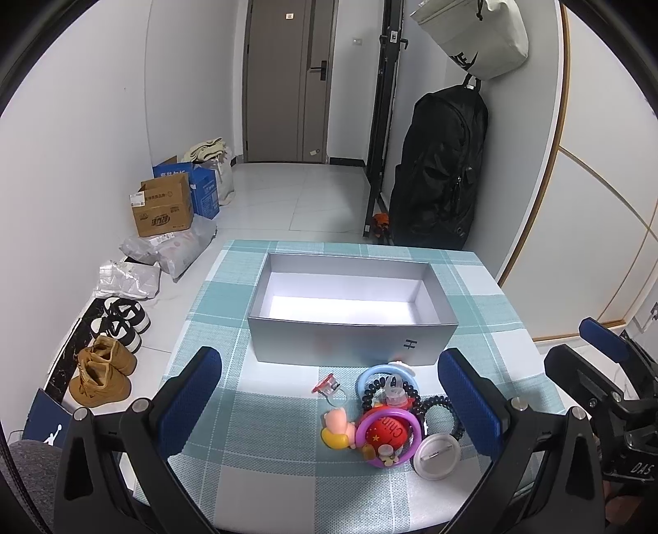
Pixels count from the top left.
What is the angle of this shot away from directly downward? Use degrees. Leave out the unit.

54

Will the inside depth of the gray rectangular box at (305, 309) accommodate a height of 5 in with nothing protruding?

Nope

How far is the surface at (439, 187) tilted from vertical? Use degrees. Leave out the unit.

2

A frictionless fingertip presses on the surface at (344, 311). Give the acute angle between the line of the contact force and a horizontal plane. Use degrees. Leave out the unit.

87

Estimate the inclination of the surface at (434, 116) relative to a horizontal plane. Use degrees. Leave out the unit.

78

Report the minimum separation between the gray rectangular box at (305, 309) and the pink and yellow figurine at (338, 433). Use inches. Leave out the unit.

2

